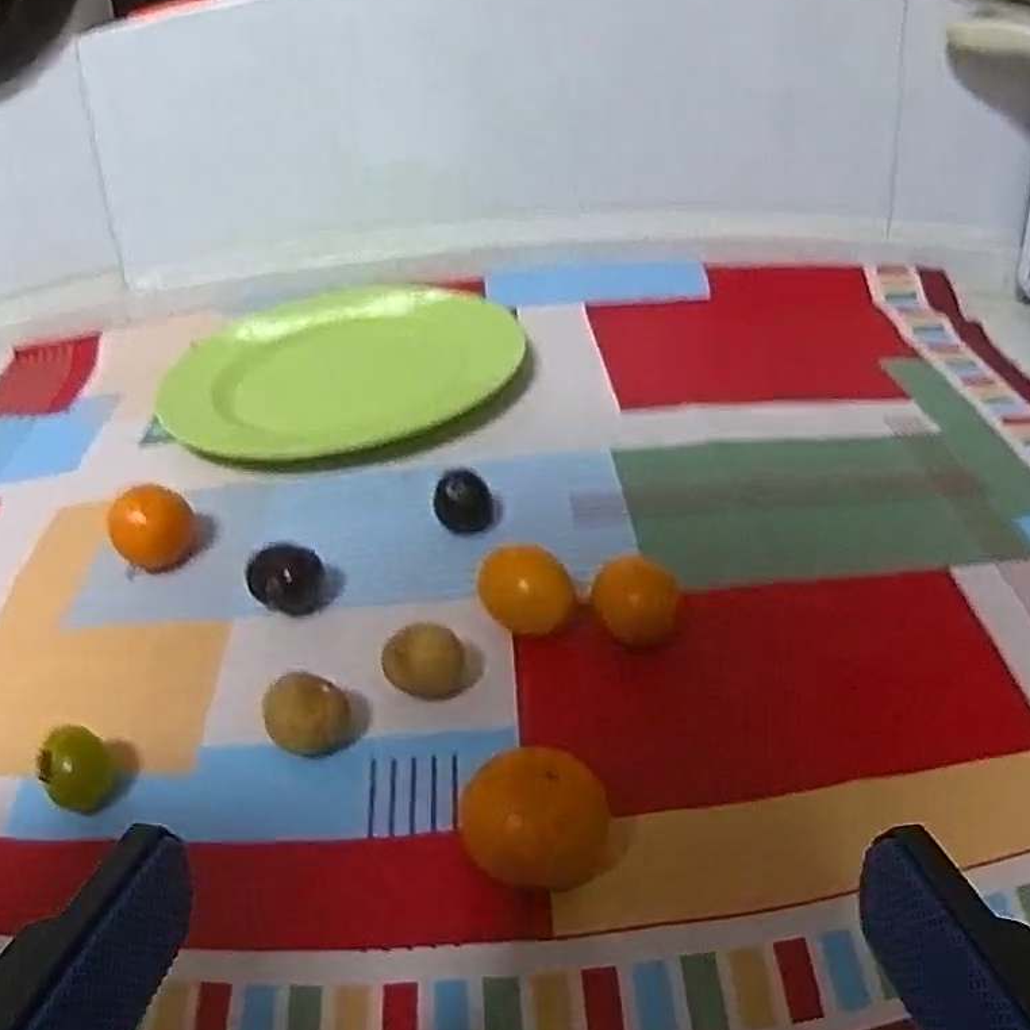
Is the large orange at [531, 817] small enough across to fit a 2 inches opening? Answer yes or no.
Yes
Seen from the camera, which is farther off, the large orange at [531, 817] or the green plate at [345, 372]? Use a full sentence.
Comparing the green plate at [345, 372] and the large orange at [531, 817], the more distant object is the green plate.
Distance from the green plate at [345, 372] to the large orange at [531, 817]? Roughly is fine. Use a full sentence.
The distance from the large orange at [531, 817] to the green plate at [345, 372] is 34 centimeters.
